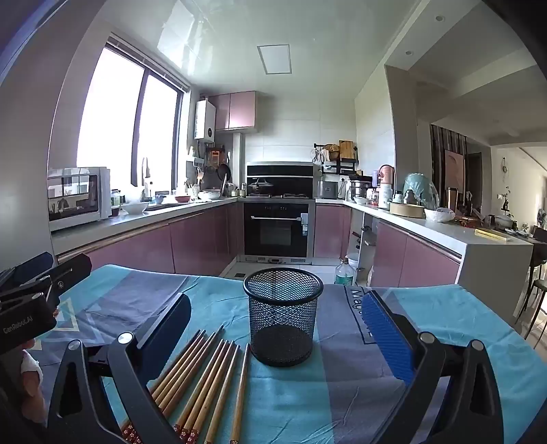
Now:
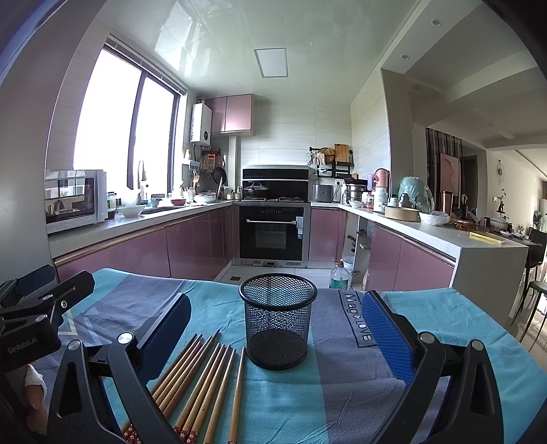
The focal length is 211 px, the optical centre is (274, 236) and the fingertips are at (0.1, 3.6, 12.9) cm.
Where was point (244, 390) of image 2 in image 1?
[247, 387]
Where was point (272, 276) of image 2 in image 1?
[278, 271]
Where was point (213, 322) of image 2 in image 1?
[217, 318]
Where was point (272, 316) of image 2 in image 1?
[277, 311]
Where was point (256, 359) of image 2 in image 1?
[260, 356]
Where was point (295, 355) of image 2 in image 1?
[300, 351]
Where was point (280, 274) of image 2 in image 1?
[285, 269]
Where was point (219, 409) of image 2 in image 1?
[222, 407]
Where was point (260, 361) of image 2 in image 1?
[264, 358]
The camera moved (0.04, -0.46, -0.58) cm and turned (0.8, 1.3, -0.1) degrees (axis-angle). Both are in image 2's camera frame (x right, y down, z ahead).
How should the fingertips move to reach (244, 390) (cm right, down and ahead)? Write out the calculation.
Match in image 1: (247, 387)
Lens distortion: too large to triangulate
Depth ≈ 18.4 cm
Right of the camera ≈ -3.4 cm
Down from the camera ≈ 17.0 cm
Offset = (right, down, depth) − fingertips = (-3.4, 17.0, 18.4) − (0.1, 3.6, 12.9) = (-3.5, 13.4, 5.5) cm
Between the fingers? no
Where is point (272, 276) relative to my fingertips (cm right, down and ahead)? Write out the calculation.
Match in image 1: (278, 271)
Lens distortion: small
With the camera's turn undone = (278, 271) rotated by (-0.8, -1.3, 0.1) degrees = (273, 274)
Parallax in y = 274 − 276 = -2 px, too small to triangulate
Depth ≈ 27.2 cm
Right of the camera = (x − centre x) × depth ÷ focal length = (272 − 274) × 27.2 ÷ 211 = -0.3 cm
Down from the camera = (y − centre y) × depth ÷ focal length = (276 − 236) × 27.2 ÷ 211 = 5.2 cm
Offset = (right, down, depth) − fingertips = (-0.3, 5.2, 27.2) − (0.1, 3.6, 12.9) = (-0.4, 1.6, 14.3) cm
Between the fingers? no
